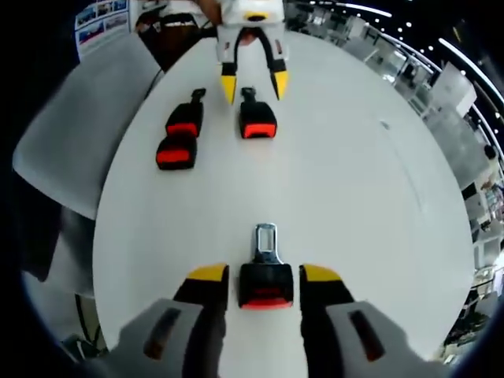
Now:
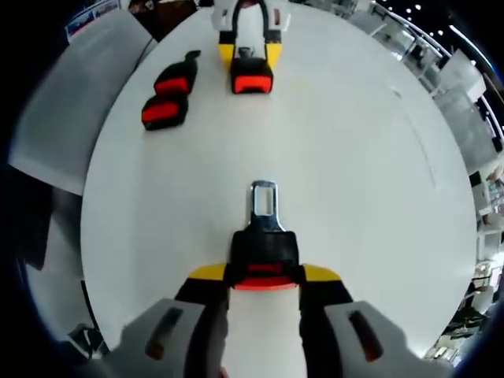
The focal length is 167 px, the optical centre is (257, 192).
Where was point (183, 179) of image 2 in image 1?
[196, 219]
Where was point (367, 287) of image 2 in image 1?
hidden
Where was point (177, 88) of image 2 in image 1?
[187, 132]
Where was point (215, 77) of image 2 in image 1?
[221, 118]
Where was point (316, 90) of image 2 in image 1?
[313, 132]
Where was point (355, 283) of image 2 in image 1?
hidden
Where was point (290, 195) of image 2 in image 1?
[288, 234]
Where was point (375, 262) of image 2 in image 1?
[362, 286]
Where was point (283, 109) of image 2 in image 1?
[283, 154]
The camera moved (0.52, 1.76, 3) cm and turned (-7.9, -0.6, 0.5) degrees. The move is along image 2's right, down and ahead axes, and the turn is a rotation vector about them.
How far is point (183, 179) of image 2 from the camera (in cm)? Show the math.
In image 1: (196, 219)
Lens distortion: too large to triangulate
Depth by eye ≈ 14.7 cm
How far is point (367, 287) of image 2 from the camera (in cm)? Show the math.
In image 1: hidden, so can't triangulate
Depth by eye ≈ 13.0 cm
